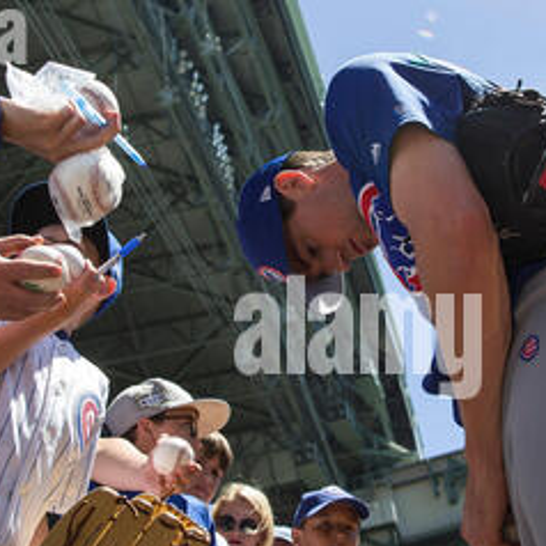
What is the depth value of the blue baseball cap at column 271, row 237? Reply in plain English. I'd say 1.98 meters.
